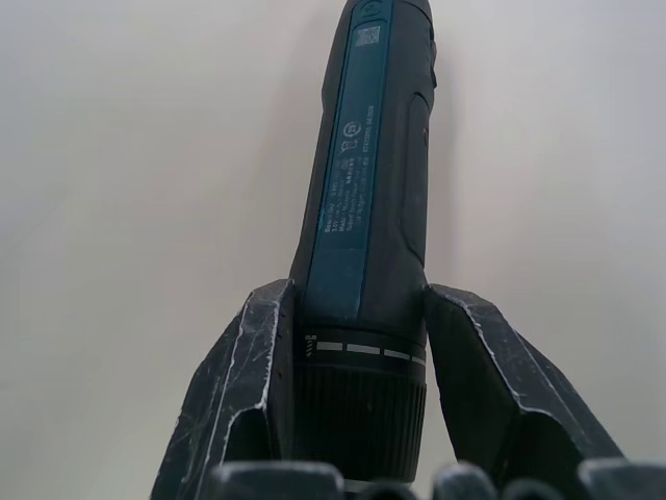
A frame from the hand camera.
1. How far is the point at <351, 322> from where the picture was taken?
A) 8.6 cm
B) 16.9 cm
A
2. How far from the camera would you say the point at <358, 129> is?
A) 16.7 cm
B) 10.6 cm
B
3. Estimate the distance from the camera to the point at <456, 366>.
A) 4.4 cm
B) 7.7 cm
B
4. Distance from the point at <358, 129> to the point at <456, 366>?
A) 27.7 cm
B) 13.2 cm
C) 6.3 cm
C
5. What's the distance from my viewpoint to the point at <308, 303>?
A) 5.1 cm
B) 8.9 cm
B
